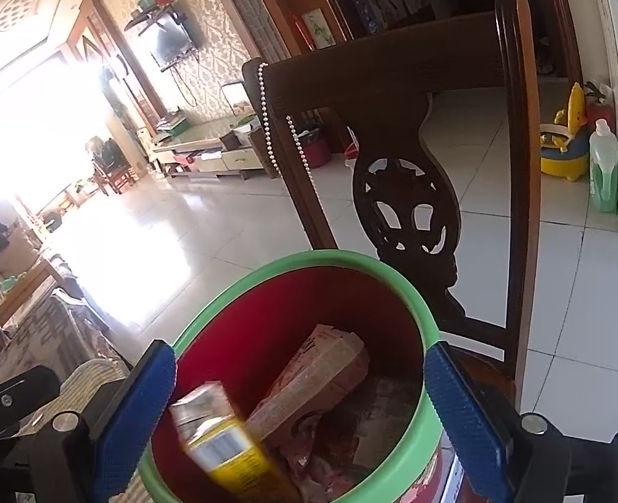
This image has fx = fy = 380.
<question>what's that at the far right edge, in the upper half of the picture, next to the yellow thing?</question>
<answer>a clear bottle with green liquid</answer>
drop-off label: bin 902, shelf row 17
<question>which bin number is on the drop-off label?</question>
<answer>bin 902</answer>
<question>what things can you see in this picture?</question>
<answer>there's a red bin with a green rim holding some trash, a dark carved chair, a string of beads, a wall-mounted tv, a low cabinet, a yellow toy-like object and a bottle of green liquid.</answer>
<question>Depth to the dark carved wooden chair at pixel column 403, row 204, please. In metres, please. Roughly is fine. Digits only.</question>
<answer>0.5</answer>
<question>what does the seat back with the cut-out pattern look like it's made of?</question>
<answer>dark polished wood</answer>
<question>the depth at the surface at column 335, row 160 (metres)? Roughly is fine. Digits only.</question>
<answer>2.5</answer>
